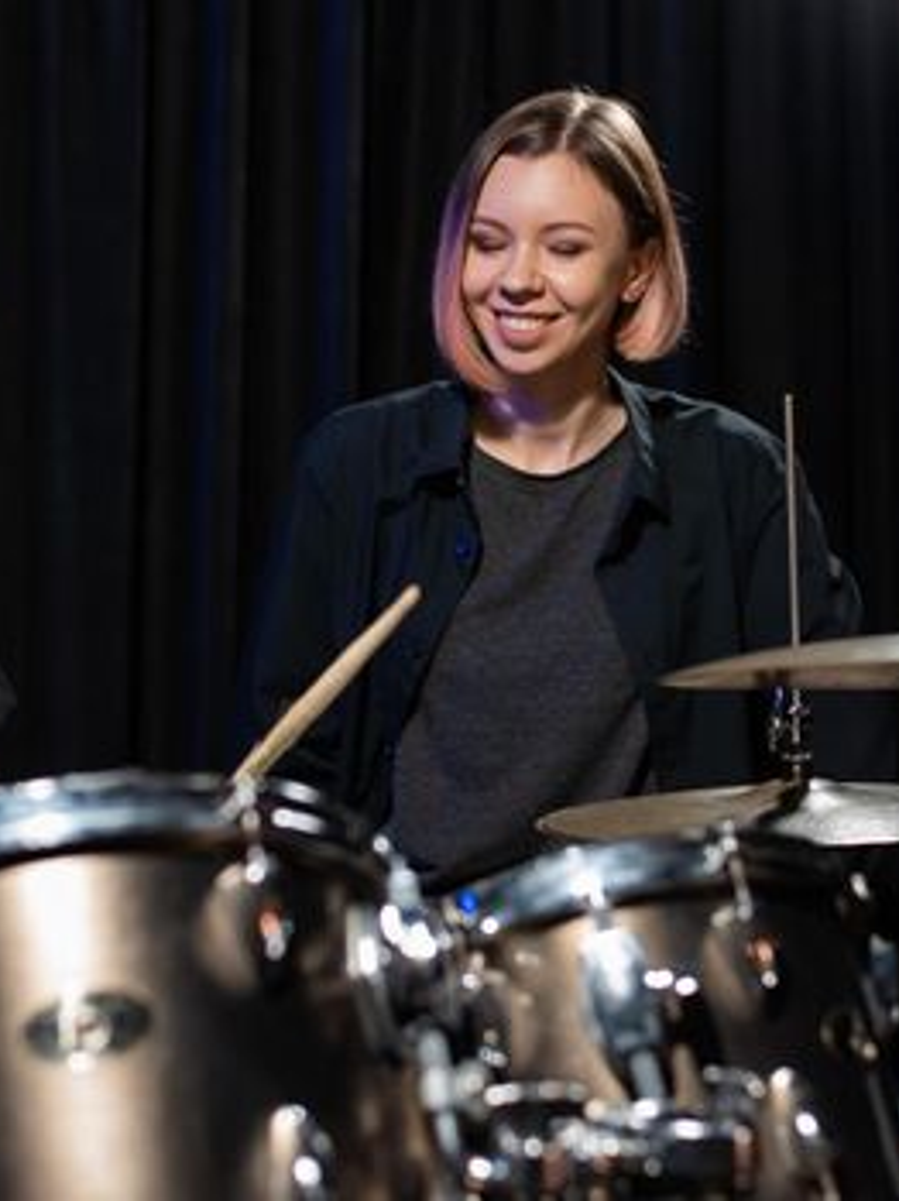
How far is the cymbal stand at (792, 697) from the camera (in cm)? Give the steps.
Opposite edges: (782, 395), (795, 815)
Real size: about 26.1 cm
Apparent size = sqrt((795 - 782)^2 + (815 - 395)^2) = 420 px
Focal length: about 4870 px
Distance = focal length * real size / apparent size = 4870 * 26.1 / 420 = 302.6 cm
